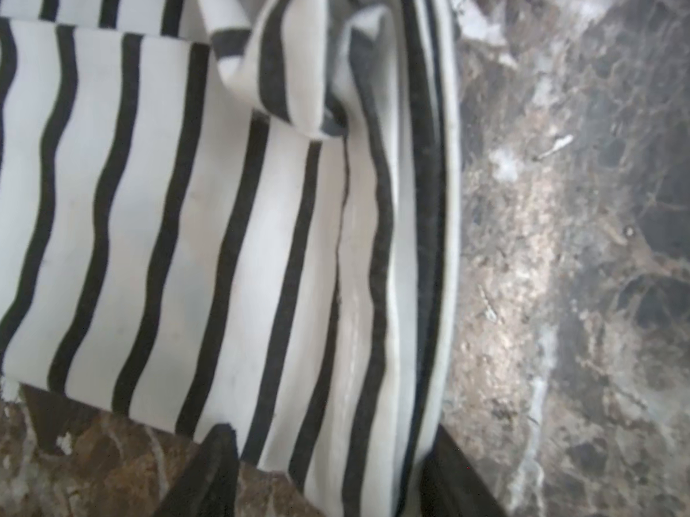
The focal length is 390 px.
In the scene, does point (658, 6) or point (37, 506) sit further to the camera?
point (37, 506)

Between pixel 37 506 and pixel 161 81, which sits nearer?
pixel 161 81

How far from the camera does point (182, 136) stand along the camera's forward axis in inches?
3.81

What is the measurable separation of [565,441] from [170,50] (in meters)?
0.141

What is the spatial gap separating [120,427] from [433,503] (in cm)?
8.8

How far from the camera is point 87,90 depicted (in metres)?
0.097

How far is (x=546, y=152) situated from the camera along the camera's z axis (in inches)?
3.98

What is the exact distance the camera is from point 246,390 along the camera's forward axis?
0.334 ft

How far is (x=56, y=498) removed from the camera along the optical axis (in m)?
0.116

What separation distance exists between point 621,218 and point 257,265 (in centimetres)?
9.4

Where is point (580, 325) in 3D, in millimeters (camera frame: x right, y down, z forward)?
(61, 16, 105)

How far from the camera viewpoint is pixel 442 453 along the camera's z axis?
0.086m

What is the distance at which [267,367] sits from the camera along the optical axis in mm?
100

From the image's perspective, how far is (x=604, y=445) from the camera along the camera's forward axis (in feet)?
0.355

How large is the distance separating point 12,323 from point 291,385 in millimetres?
80

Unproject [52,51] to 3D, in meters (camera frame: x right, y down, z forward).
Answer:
(-0.079, -0.052, 0.096)

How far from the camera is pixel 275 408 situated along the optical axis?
10.1cm

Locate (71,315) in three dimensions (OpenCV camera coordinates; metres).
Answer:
(-0.075, 0.014, 0.104)

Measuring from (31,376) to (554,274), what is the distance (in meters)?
0.145

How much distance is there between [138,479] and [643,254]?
0.150 metres
